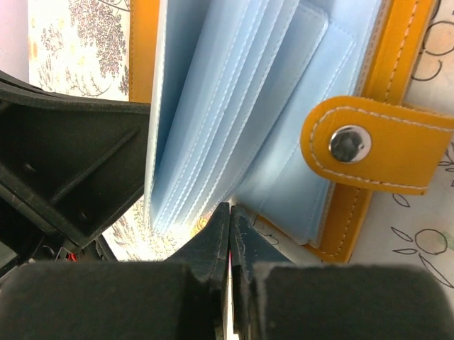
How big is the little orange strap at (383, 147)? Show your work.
Actual size ≈ 3.5 cm
Endpoints: (302, 130), (440, 159)
Size in the image = √((440 − 302)² + (159 − 130)²) = 141 px
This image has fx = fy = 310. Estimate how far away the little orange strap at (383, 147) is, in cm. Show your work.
Depth = focal length × actual size / size in the image = 310 × 3.5 / 141 = 7.7 cm
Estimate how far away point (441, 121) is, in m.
0.072
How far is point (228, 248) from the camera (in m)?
0.093
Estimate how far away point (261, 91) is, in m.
0.102
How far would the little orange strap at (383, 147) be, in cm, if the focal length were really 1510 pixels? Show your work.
Depth = focal length × actual size / size in the image = 1510 × 3.5 / 141 = 37.5 cm
